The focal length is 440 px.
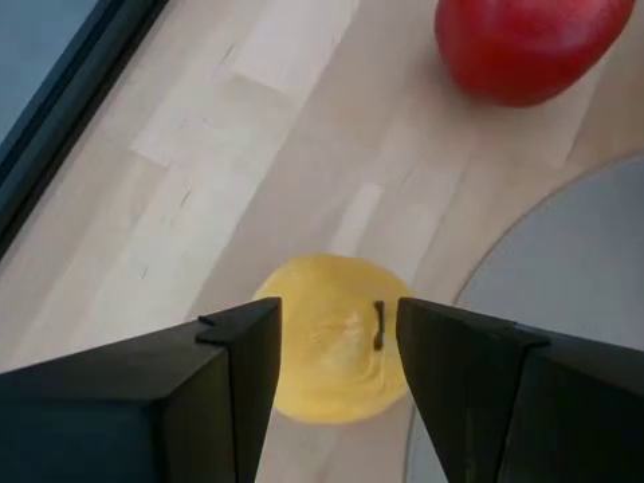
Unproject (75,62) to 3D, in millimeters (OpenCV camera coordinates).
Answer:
(-127, -92, 217)

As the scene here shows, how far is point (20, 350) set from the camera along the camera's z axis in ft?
0.675

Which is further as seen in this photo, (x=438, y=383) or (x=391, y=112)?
(x=391, y=112)

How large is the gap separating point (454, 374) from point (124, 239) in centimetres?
19.0

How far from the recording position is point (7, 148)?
20.7 cm

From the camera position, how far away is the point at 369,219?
0.747ft

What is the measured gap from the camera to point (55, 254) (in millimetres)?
218

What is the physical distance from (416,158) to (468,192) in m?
0.032

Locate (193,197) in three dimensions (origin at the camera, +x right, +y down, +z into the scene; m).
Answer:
(-0.068, -0.023, 0.226)

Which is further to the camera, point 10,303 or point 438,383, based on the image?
point 10,303

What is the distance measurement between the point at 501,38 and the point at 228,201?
14.6 centimetres

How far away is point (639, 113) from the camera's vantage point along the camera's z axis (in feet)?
0.787

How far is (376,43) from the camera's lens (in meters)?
0.246

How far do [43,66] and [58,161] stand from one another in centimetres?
5.4

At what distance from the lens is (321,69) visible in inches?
9.53

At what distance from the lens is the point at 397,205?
0.229m

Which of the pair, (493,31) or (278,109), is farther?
(278,109)

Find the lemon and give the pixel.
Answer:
(332,334)
